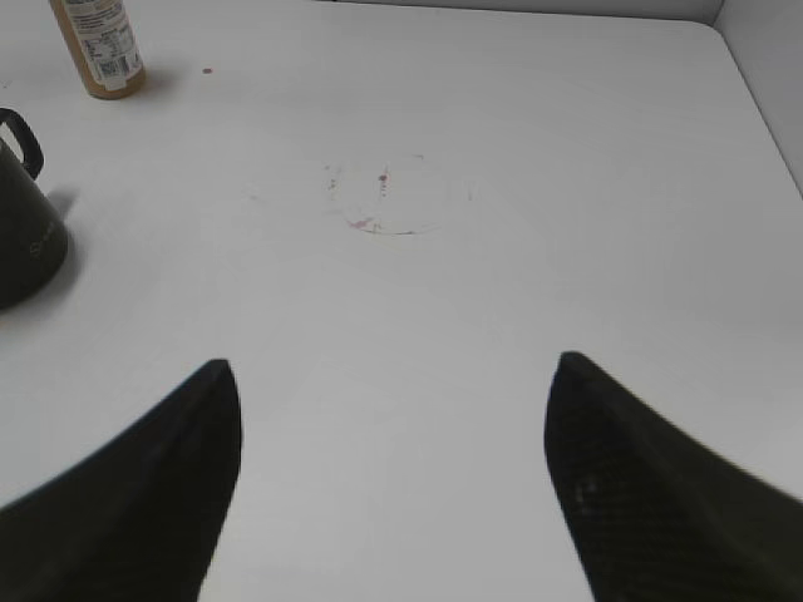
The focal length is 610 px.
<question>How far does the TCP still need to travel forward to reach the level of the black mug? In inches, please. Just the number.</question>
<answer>10.1</answer>
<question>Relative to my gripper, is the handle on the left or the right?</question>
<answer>left</answer>
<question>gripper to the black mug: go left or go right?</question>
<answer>left</answer>
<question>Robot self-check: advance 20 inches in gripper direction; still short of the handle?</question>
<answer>No.</answer>
